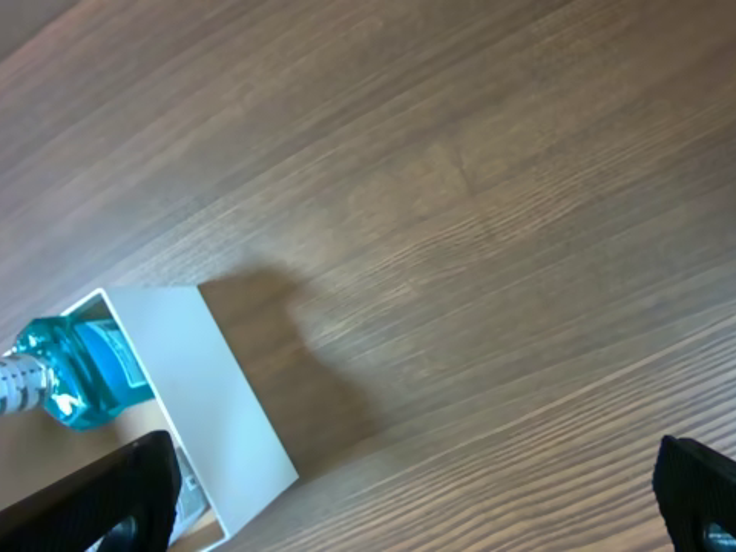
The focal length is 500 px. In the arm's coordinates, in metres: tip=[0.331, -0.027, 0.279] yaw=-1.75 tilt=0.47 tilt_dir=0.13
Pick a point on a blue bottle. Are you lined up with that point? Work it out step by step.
Blue bottle: pixel (71, 370)
Where the gripper would land: (489, 327)
Gap right in the picture ~ -0.250 m
Gap up in the picture ~ -0.022 m
Picture right, in the arm's axes = (cos(yaw), sin(yaw)) = (cos(-1.75), sin(-1.75)) = (-0.178, -0.984)
Picture up, in the arm's axes = (-sin(yaw), cos(yaw)) = (0.984, -0.178)
Move = gap right * picture right + gap up * picture up = -0.250 * (-0.178, -0.984) + (-0.022) * (0.984, -0.178) = (0.023, 0.250) m
New position = tip + move = (0.331, -0.027) + (0.023, 0.250) = (0.354, 0.223) m
Distance to move = sqrt(0.023**2 + 0.250**2) = 0.251 m
Lined up (within 0.02 m)? 0.251 >= 0.02, so no
